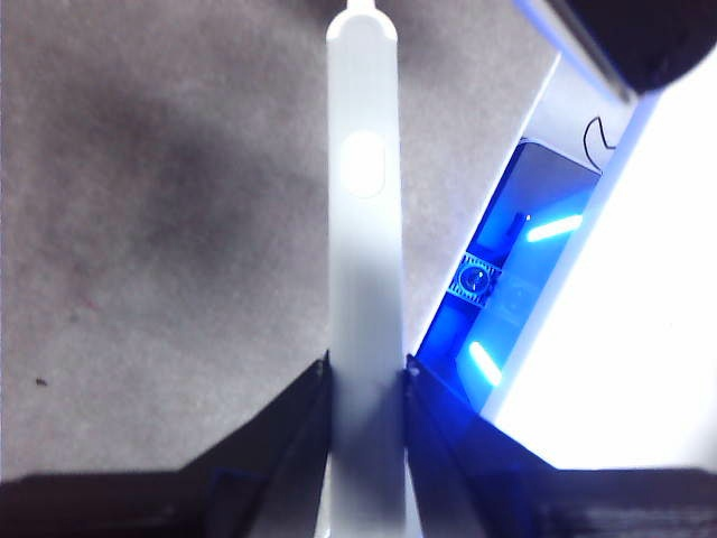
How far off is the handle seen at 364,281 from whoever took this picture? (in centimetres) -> 11.6 centimetres
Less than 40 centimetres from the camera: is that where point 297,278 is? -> Yes
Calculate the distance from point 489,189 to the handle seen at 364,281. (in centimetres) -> 14.7 centimetres
